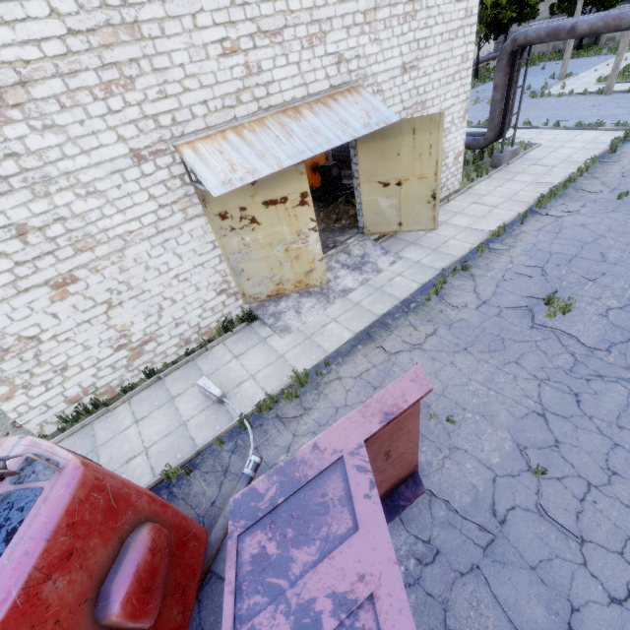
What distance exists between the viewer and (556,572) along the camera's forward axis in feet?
15.1

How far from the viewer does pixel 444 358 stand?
7.86 metres

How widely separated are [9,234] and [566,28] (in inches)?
747

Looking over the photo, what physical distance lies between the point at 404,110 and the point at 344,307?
7.48m

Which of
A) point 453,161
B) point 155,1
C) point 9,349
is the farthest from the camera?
point 453,161

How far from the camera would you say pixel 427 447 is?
20.6 feet

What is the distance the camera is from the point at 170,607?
14.0ft

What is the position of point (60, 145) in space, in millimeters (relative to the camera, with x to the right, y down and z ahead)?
(-5071, -3384, 6277)

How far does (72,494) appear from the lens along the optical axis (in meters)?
3.54

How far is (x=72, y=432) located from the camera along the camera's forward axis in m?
8.32

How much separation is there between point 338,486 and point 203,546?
11.6 feet

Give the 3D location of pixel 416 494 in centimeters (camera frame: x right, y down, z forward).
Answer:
(181, 319, 559)

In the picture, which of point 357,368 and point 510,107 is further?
point 510,107

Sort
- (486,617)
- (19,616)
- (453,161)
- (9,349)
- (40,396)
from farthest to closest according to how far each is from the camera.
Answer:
(453,161)
(40,396)
(9,349)
(486,617)
(19,616)

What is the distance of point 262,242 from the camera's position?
9.33 metres

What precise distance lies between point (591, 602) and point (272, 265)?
932cm

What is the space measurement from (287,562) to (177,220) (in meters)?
7.88

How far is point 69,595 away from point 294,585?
2.56 m

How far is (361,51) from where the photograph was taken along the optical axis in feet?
30.6

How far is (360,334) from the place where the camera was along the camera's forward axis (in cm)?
908

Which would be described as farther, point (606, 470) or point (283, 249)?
point (283, 249)

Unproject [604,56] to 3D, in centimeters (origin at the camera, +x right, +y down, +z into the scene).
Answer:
(3046, -2715, 3309)

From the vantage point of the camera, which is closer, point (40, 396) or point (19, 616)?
point (19, 616)
